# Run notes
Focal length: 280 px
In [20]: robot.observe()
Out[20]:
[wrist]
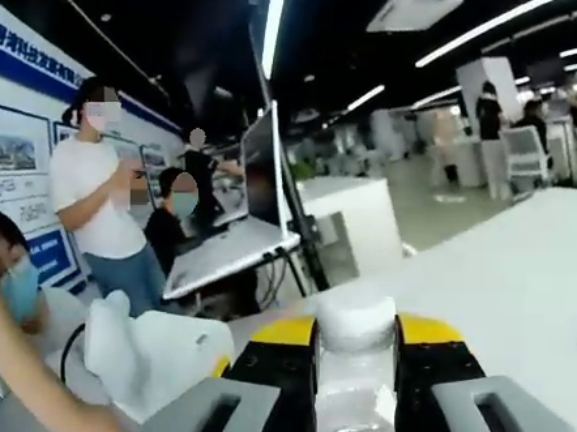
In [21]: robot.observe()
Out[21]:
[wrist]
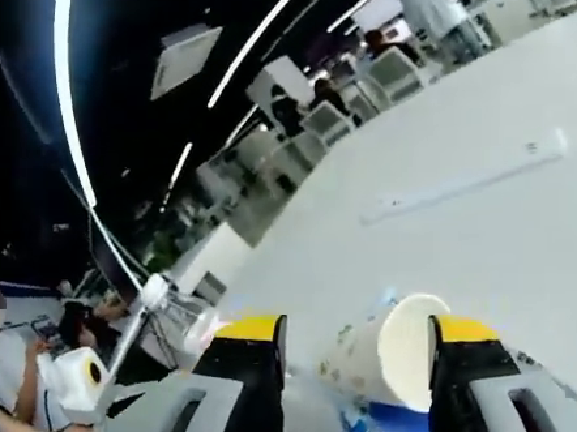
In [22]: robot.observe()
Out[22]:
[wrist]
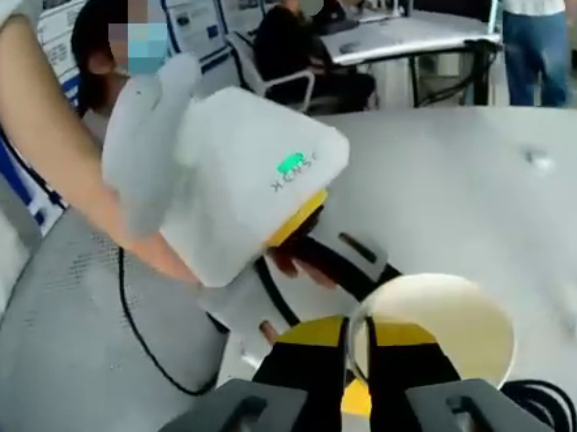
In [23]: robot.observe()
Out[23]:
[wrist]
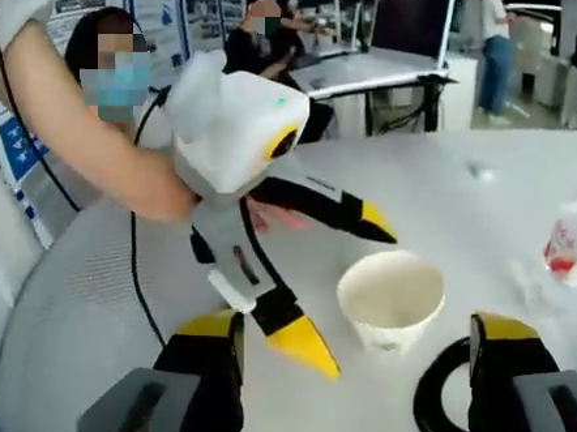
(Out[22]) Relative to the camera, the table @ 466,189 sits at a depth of 27 centimetres.
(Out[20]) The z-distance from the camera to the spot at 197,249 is 70 centimetres.
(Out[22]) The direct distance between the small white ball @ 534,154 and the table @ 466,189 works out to 14 centimetres.
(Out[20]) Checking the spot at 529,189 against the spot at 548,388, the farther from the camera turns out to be the spot at 529,189.
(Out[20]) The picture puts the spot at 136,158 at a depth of 314 centimetres.
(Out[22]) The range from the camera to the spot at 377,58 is 31 centimetres.
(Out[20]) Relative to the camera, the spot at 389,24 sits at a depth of 256 centimetres.
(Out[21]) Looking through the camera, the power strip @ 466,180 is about 27 centimetres away.
